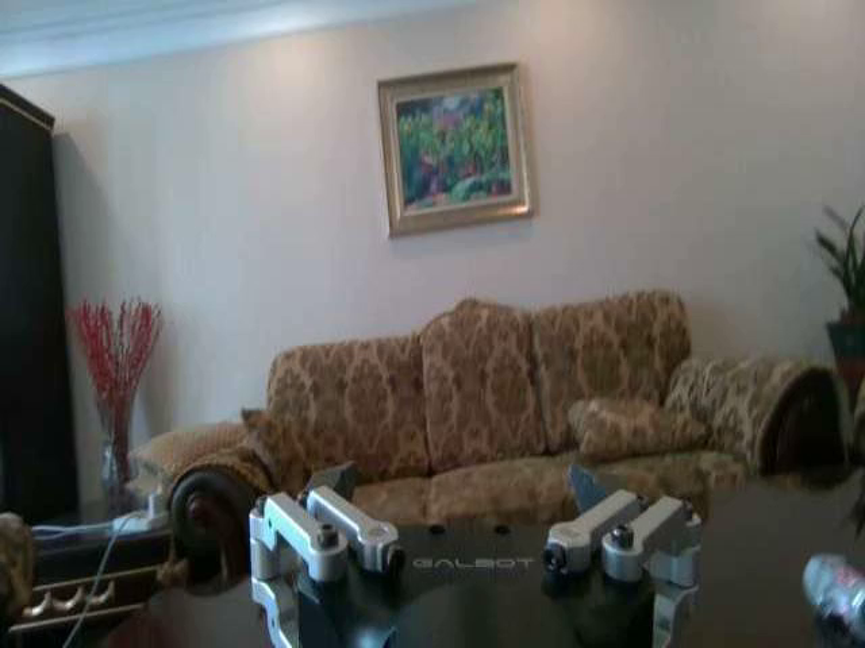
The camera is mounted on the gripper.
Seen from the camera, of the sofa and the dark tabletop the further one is the sofa.
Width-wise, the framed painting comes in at seventy-nine centimetres.
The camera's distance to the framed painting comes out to two hundred forty centimetres.
